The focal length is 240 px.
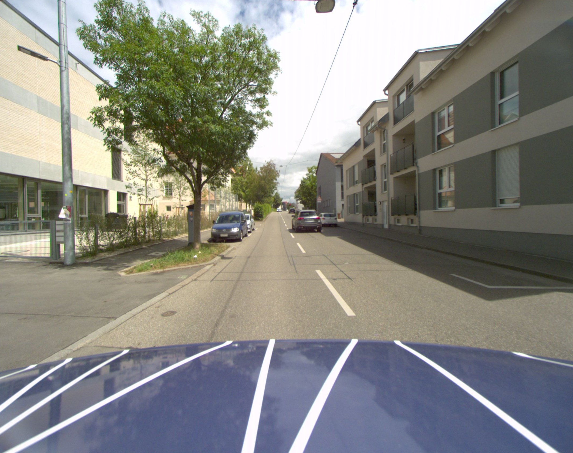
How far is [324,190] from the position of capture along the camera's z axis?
5186 centimetres

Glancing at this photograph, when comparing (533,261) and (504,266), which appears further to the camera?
(533,261)

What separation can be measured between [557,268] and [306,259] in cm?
689

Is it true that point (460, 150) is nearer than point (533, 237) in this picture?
No

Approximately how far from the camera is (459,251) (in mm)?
10010

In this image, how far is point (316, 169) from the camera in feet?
232

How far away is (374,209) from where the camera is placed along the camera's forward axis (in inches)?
793

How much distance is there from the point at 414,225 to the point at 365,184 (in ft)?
26.1

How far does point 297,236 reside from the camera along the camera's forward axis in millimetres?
16872

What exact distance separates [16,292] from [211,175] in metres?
6.20

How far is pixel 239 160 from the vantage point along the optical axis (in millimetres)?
10831

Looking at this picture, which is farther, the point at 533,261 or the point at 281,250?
the point at 281,250

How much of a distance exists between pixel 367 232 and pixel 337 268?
1125 centimetres

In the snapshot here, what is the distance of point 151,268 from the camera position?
7032 millimetres

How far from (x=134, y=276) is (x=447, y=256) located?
407 inches

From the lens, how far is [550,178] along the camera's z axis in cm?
754

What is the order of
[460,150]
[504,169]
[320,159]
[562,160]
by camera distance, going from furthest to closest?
[320,159]
[460,150]
[504,169]
[562,160]

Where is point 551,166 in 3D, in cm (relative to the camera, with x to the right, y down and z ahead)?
(767, -176, 751)

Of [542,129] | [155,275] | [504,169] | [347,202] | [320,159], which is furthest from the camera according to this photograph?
[320,159]

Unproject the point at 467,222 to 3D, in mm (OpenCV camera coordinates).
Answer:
(7567, -199, 10754)

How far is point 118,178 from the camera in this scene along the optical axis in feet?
63.2

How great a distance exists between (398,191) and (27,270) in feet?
61.7

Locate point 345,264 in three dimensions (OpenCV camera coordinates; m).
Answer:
(1.85, 1.21, 7.97)
